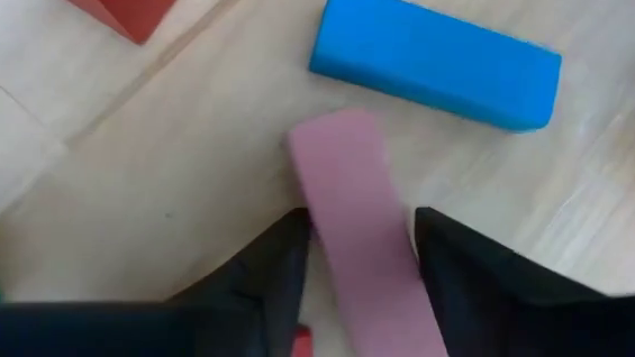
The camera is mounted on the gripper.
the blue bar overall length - 7 centimeters
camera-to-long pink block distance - 10 centimeters
